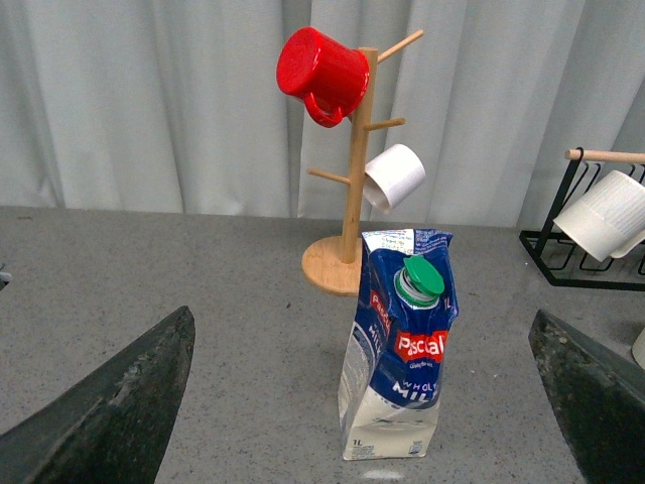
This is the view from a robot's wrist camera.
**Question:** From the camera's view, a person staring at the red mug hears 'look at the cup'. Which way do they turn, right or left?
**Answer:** right

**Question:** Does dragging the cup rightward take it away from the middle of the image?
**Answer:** yes

